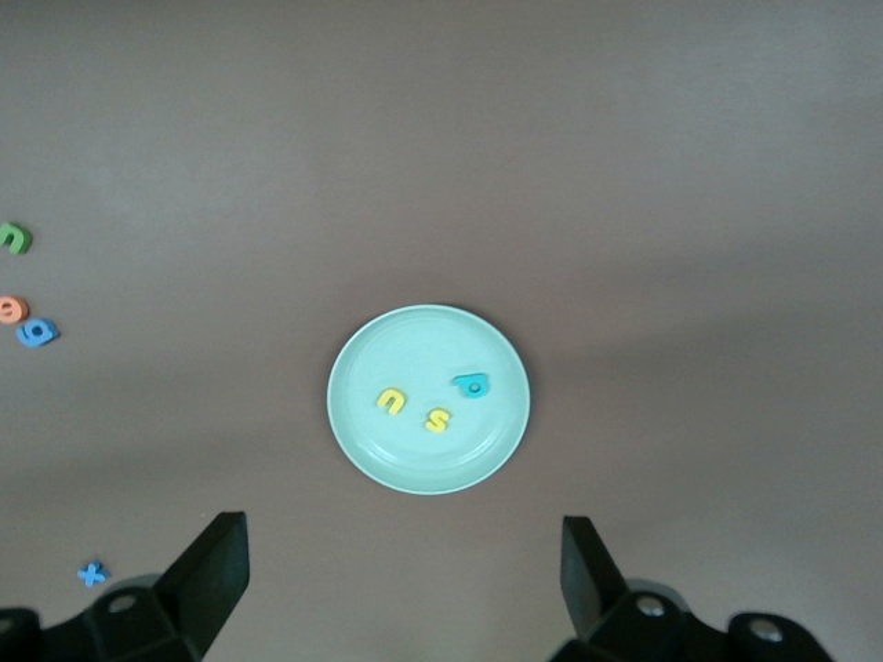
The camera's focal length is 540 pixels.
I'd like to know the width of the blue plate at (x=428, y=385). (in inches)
7.8 inches
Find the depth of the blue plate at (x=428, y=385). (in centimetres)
54.2 centimetres
